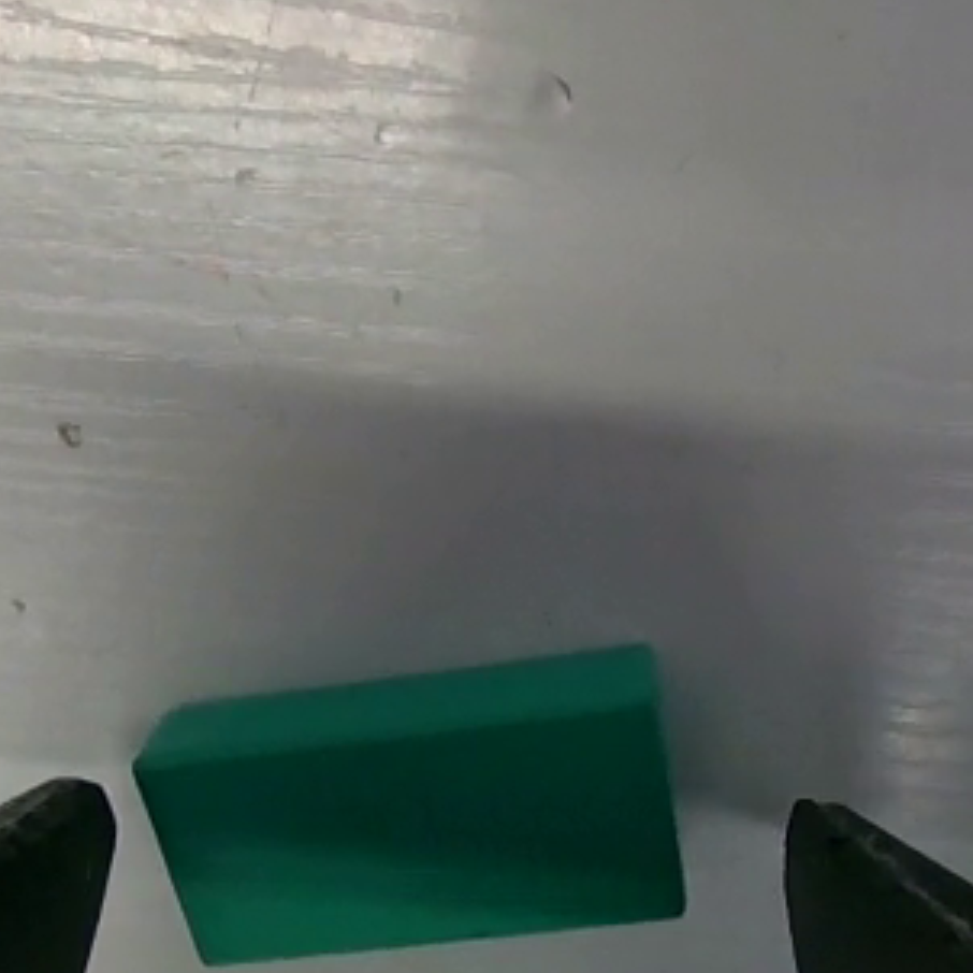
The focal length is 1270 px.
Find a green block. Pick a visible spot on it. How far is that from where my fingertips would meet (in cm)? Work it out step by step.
Where the fingertips would meet: pixel (438, 821), depth: about 14.9 cm
Green block: pixel (472, 803), depth: about 14.6 cm
Forward = object depth - fingertip depth = 14.6 - 14.9 = -0.3 cm
Right of the fingertips: about 0.4 cm
Down from the fingertips: about -0.2 cm
Total distance = sqrt(forward^2 + right^2 + down^2) = sqrt((-0.3)^2 + 0.4^2 + (-0.2)^2) = 0.5 cm
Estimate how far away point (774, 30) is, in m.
0.121
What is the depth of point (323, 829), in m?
0.148
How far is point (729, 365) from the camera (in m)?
0.134
